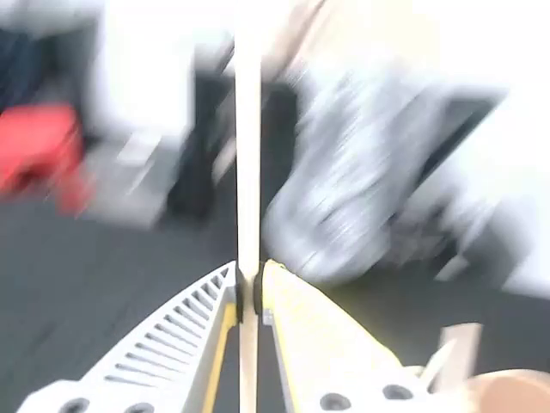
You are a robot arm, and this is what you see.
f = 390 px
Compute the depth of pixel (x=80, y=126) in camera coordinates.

193.6 centimetres from the camera.

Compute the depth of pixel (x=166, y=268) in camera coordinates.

50.0 centimetres from the camera.

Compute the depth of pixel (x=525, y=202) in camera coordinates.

118.5 centimetres from the camera.

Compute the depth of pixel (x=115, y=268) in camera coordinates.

49.2 centimetres from the camera.

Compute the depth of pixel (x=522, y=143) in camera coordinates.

123.0 centimetres from the camera.

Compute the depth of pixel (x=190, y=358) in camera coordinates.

8.4 centimetres from the camera.

